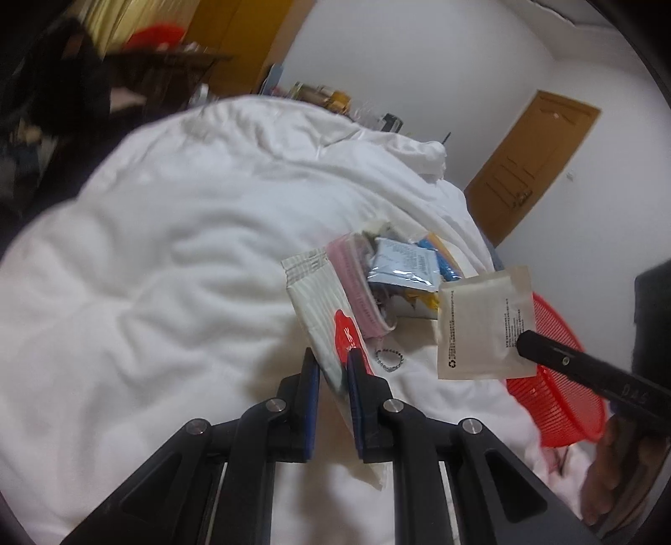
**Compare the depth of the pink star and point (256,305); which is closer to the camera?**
not in frame

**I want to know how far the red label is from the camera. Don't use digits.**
one hundred thirty-three millimetres

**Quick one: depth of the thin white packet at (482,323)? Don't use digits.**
one hundred fifty-nine millimetres

